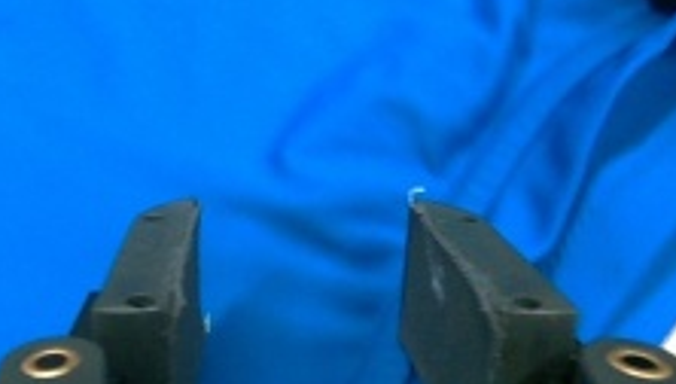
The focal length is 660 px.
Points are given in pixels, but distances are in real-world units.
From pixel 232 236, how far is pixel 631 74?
90 millimetres

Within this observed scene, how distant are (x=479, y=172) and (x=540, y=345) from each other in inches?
2.66

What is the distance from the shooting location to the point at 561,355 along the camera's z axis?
7.3 centimetres

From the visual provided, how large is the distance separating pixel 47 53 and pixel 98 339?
109mm

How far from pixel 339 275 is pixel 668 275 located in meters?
0.060

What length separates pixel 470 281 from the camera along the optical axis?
0.078m

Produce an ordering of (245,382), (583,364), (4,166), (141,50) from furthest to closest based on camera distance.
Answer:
(141,50), (4,166), (245,382), (583,364)

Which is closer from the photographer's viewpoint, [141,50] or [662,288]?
[662,288]

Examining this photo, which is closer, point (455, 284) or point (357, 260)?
point (455, 284)

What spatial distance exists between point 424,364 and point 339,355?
0.028m

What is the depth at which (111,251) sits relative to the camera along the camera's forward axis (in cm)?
12.6

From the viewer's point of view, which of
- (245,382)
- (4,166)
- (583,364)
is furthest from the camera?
(4,166)

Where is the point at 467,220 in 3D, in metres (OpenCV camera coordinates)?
(0.017, 0.004, 0.094)

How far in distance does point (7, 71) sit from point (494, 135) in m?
0.113

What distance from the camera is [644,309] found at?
121 mm

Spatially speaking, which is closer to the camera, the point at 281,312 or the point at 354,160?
the point at 281,312

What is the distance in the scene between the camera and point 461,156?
0.145 metres

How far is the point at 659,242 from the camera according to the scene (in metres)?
0.133

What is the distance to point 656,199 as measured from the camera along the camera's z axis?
0.139m

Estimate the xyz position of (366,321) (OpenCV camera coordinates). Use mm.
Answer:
(5, 23, 119)

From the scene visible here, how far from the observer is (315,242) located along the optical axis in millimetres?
129

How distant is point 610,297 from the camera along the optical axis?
11.2 centimetres

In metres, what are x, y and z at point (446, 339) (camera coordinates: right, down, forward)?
(0.013, 0.019, 0.085)
